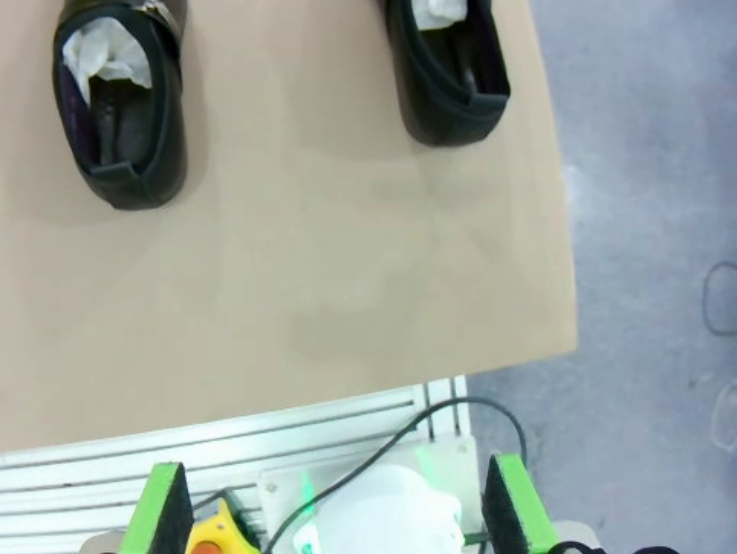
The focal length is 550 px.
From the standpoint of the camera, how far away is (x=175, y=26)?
324mm

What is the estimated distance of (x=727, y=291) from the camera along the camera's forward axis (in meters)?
1.533

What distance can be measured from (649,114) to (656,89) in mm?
89

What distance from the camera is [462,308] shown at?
0.439 m

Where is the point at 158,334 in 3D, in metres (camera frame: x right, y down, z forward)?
(-0.159, 0.042, 0.400)

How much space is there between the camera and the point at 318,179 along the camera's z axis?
41.1 centimetres

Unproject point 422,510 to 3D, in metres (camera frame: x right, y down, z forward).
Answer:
(0.055, 0.225, 0.506)

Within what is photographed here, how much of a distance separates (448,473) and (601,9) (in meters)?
1.411

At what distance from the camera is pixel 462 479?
58.2 centimetres

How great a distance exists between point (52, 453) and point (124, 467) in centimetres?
8.6

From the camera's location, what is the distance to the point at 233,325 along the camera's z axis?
1.342 feet

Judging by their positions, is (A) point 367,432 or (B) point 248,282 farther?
(A) point 367,432

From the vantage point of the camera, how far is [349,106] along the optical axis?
0.409m

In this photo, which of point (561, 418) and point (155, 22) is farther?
point (561, 418)

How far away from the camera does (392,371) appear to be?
43.4cm

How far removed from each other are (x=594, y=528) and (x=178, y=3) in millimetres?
1751

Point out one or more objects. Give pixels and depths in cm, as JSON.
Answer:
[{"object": "edge shoe", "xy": [445, 34], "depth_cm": 38.0}]
